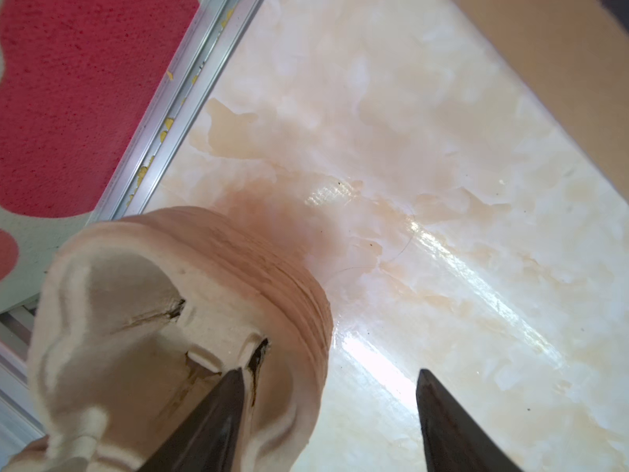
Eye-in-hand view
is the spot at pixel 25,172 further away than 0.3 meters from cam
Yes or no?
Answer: no
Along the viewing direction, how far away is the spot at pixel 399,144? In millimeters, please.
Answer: Estimated at 143 millimeters.
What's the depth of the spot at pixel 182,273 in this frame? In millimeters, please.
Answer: Approximately 87 millimeters.
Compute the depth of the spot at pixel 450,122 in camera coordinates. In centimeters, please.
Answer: Depth: 13.6 centimeters.
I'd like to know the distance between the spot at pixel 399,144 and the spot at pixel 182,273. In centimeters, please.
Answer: It comes to 12.0 centimeters.
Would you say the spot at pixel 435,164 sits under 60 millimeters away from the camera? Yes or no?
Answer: no
